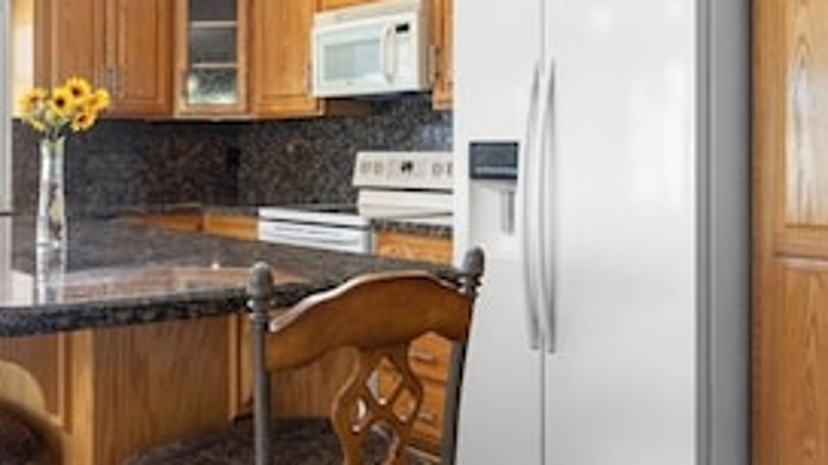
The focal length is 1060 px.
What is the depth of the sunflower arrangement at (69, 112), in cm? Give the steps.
Opposite edges: (18, 120), (110, 93)
Physical size ≈ 23.7 cm
Size in the image = √((110 - 18)² + (120 - 93)²) = 96 px
Depth = focal length × physical size / size in the image = 1060 × 23.7 / 96 = 261.7 cm
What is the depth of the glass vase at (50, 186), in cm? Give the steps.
Opposite edges: (52, 137), (51, 249)
Physical size ≈ 27.8 cm
Size in the image = √((52 - 51)² + (249 - 137)²) = 112 px
Depth = focal length × physical size / size in the image = 1060 × 27.8 / 112 = 263.1 cm
